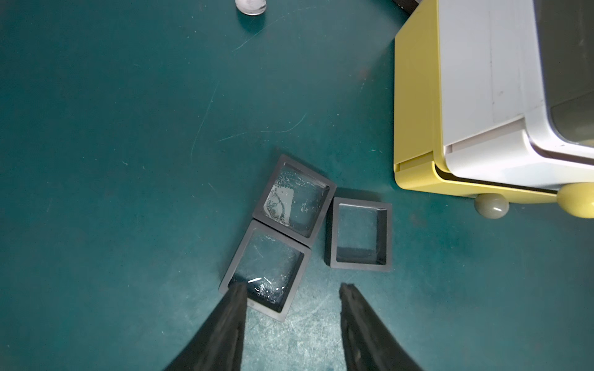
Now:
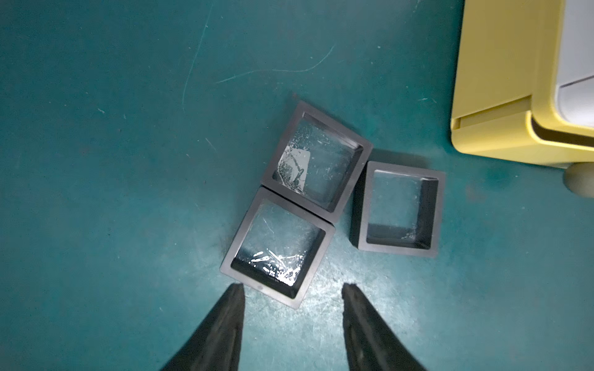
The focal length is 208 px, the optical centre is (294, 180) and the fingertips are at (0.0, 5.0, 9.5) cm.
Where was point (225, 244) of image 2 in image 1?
[222, 269]
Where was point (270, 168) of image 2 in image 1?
[260, 204]
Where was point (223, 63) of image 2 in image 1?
[223, 127]
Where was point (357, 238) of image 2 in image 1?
[329, 259]
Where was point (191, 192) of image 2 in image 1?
[195, 227]
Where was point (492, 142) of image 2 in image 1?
[420, 181]
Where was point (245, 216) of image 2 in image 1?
[240, 244]
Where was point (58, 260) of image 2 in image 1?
[72, 291]
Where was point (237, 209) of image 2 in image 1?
[233, 239]
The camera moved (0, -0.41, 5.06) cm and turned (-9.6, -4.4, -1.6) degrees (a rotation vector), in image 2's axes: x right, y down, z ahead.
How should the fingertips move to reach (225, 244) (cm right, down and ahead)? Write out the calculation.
Match in image 1: (222, 269)
Lens distortion: small, but non-square pixels can throw off triangulation
Estimated depth ≈ 17.5 cm
Right of the camera ≈ -5.8 cm
Down from the camera ≈ 5.0 cm
From the fingertips = (right, down, depth) - fingertips = (-5.8, 5.0, 17.5) - (0.0, 5.0, 9.5) = (-5.8, 0.0, 8.0) cm
Would the fingertips close on that exact spot? no
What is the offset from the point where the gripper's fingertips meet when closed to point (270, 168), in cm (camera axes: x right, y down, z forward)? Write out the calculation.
Match in image 1: (260, 204)
Lens distortion: small
Without the rotation = (260, 204) rotated by (9.6, 4.4, 1.6) degrees = (276, 168)
Parallax in x = 276 - 270 = 6 px, too small to triangulate
Estimated depth ≈ 16.4 cm
Right of the camera = (x - centre x) · depth / focal length = (270 - 294) · 16.4 / 208 = -1.9 cm
Down from the camera = (y - centre y) · depth / focal length = (168 - 180) · 16.4 / 208 = -0.9 cm
From the fingertips = (right, down, depth) - fingertips = (-1.9, -0.9, 16.4) - (0.0, 5.0, 9.5) = (-1.9, -5.9, 6.9) cm
Would the fingertips close on that exact spot? no
